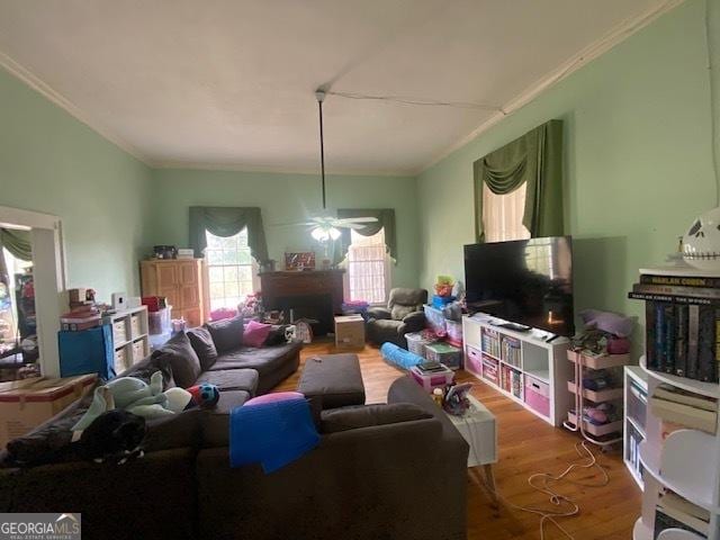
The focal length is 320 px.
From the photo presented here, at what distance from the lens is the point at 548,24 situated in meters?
2.14

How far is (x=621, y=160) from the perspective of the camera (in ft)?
7.70

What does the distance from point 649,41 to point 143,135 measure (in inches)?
194

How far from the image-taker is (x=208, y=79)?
267cm

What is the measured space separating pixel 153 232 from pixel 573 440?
5.92 m

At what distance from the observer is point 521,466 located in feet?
7.16

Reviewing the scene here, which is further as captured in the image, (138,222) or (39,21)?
(138,222)

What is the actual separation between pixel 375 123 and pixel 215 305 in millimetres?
3976

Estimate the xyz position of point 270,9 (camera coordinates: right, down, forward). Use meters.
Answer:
(-0.54, -1.58, 1.93)

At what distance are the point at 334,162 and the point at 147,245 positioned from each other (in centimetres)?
321

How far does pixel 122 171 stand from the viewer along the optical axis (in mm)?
4129

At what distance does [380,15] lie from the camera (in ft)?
6.59

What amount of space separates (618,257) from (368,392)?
2572mm

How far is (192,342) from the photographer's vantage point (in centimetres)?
322

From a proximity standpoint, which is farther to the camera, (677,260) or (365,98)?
(365,98)

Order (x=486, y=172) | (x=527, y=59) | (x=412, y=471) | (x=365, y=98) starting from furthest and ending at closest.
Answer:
1. (x=486, y=172)
2. (x=365, y=98)
3. (x=527, y=59)
4. (x=412, y=471)

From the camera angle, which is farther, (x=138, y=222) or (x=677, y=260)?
(x=138, y=222)

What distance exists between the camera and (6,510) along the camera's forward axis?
1234mm

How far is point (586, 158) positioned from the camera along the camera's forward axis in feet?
8.59

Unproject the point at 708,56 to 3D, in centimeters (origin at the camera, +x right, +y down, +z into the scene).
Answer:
(201, -123, 183)

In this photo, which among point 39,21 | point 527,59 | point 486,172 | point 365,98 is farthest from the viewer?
point 486,172

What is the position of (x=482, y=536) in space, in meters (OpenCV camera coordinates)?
(0.64, 1.40, 1.67)

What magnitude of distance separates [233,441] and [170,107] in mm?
3268
